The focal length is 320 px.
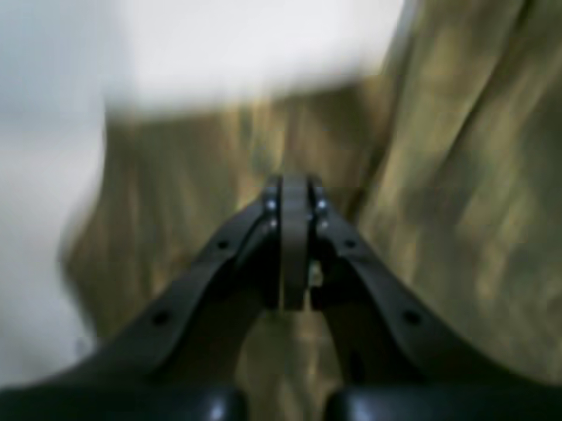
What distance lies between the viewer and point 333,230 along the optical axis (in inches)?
3.63

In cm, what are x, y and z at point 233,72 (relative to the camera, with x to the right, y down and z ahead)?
(-2.5, -7.5, 17.5)

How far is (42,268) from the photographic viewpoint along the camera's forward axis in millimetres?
198

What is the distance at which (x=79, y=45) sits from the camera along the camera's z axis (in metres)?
0.189

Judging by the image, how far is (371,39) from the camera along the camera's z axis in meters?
0.165

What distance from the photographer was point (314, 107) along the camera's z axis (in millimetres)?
171

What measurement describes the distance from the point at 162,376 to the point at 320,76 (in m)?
0.158

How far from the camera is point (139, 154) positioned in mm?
186

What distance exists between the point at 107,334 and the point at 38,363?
55mm

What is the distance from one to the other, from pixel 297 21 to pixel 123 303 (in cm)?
18.9

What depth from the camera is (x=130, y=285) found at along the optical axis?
0.193 metres

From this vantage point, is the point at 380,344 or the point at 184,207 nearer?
the point at 380,344

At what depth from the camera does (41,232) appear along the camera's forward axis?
197 millimetres

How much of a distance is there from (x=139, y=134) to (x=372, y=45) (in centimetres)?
13.7

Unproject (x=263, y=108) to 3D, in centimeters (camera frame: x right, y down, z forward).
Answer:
(-0.9, -5.6, 17.4)

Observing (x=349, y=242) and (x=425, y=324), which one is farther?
(x=349, y=242)

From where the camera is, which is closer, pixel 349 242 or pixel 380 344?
pixel 380 344
